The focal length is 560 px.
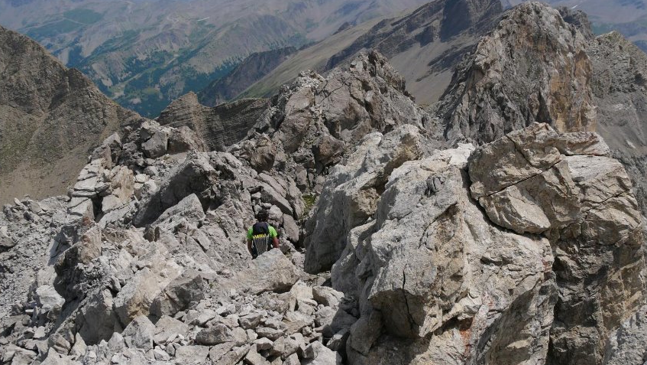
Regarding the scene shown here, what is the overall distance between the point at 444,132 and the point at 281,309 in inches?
2106

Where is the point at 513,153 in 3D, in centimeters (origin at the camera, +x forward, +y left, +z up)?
(2059, -714, 109)

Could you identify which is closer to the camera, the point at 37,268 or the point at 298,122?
the point at 37,268

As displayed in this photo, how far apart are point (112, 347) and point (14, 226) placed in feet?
102

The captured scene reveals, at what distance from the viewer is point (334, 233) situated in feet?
89.8

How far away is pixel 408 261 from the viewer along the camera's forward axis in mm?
16125

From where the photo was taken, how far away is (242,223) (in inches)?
1208

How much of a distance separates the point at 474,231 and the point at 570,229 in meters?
4.36

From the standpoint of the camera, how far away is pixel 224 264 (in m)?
26.9

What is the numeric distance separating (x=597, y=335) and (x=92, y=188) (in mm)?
38250

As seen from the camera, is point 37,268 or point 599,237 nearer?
point 599,237

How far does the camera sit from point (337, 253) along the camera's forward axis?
1064 inches

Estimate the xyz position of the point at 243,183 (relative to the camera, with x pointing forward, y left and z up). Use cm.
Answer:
(3516, 500, -4)

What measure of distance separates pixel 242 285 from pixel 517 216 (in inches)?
409

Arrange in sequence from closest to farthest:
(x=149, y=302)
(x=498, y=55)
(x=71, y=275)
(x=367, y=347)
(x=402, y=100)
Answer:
(x=367, y=347)
(x=149, y=302)
(x=71, y=275)
(x=402, y=100)
(x=498, y=55)

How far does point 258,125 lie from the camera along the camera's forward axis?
1919 inches

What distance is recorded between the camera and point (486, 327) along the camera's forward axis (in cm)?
1675

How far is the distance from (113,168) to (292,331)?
36.4 meters

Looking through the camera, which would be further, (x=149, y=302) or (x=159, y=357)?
(x=149, y=302)

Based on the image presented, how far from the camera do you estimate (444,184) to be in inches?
738

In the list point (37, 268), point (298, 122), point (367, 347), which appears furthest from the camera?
point (298, 122)

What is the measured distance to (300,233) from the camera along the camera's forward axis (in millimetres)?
33925

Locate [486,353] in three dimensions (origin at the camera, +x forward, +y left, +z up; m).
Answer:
(17.20, -5.08, -5.31)
